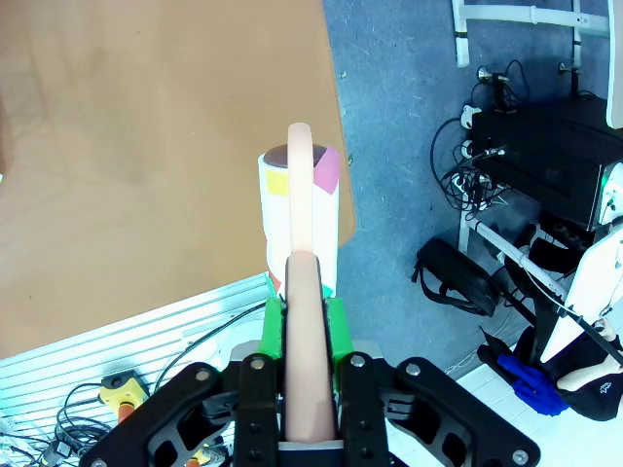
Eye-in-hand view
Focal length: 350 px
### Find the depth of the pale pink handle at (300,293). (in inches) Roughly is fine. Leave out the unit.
6

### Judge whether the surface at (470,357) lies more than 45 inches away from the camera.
yep

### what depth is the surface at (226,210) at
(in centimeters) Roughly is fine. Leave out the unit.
40

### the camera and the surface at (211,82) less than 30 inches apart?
yep

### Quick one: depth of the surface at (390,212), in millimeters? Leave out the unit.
1455

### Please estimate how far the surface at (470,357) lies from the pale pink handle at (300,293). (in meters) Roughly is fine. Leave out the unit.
2.54

